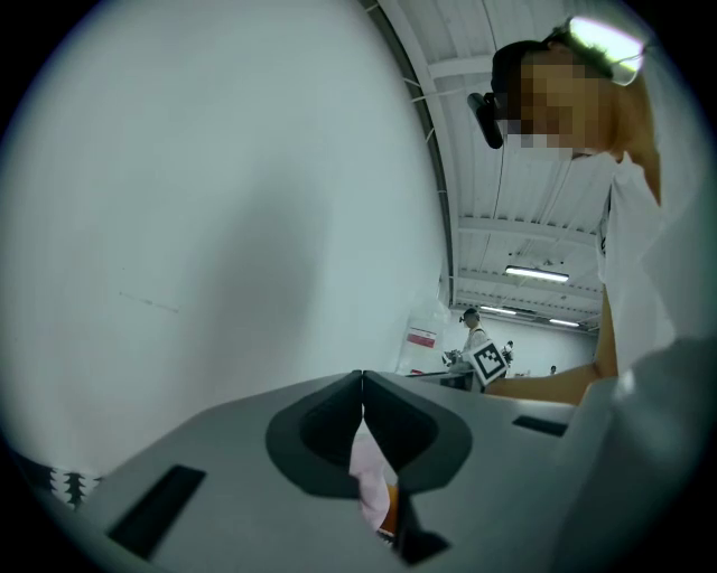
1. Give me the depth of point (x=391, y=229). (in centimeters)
I'd say 79.1 cm.
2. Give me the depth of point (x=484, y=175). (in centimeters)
I'd say 146.0 cm.
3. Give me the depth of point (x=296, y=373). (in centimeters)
I'd say 39.5 cm.
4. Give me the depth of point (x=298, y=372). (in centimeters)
I'd say 40.2 cm.
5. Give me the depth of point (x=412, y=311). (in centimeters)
I'd say 122.0 cm.
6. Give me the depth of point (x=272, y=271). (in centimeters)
I'd say 32.6 cm.
